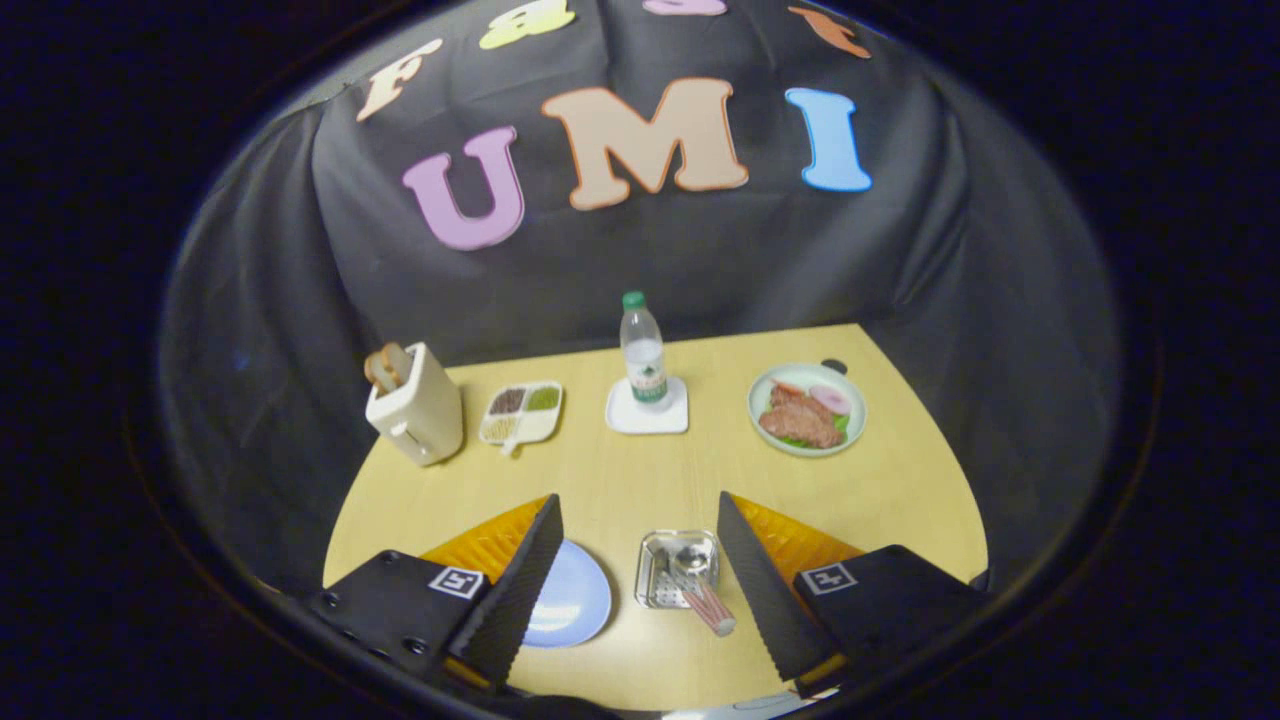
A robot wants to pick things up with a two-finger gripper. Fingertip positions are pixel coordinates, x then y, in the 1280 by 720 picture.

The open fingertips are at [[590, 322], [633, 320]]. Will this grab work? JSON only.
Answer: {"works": false, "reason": "slips"}

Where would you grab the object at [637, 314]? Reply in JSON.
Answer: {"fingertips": [[615, 320], [654, 308]]}

